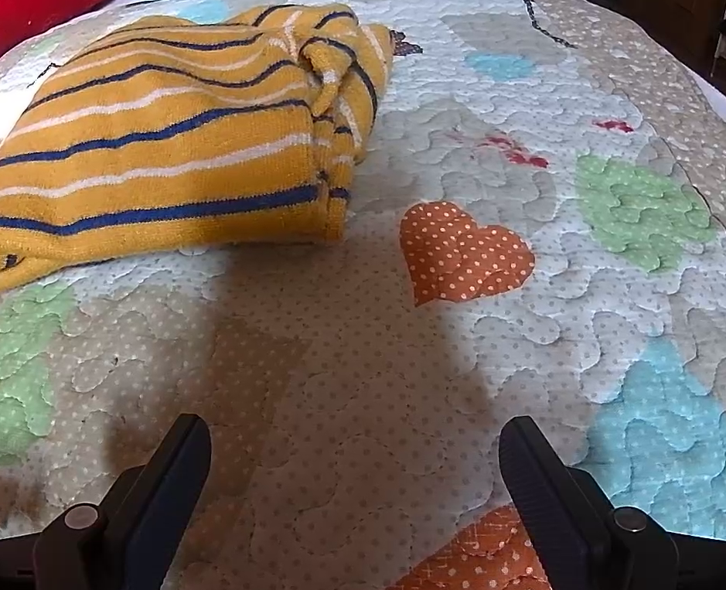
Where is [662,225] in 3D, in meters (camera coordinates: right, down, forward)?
(0.146, -0.034, 0.196)

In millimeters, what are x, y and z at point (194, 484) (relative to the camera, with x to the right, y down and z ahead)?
(-39, 44, 100)

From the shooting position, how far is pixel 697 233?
7.52 inches

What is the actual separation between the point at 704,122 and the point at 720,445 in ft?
0.835

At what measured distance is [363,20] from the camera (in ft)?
1.309

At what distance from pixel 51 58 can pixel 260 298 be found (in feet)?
1.834

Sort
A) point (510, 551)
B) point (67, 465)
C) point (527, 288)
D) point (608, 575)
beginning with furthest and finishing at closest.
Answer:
1. point (527, 288)
2. point (67, 465)
3. point (510, 551)
4. point (608, 575)

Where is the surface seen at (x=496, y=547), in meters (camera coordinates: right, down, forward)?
(0.038, 0.071, 0.116)

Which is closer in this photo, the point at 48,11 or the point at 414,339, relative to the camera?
the point at 414,339

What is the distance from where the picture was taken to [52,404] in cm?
15.1

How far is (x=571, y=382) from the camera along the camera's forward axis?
0.147 metres

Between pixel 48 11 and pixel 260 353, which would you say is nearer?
pixel 260 353

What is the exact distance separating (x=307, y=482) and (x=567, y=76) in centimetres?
31.9

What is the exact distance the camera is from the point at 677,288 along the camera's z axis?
17.0 cm

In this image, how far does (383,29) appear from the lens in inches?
11.92

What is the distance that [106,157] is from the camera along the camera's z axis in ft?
0.586

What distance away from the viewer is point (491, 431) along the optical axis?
5.50 inches

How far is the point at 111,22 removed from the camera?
0.501 m

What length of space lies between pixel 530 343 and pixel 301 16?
8.83 inches

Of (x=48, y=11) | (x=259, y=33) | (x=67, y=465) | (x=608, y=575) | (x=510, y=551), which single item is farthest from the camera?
(x=48, y=11)

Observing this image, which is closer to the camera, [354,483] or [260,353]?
[354,483]

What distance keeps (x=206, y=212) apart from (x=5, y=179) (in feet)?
0.378

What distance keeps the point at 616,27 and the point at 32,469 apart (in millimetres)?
533
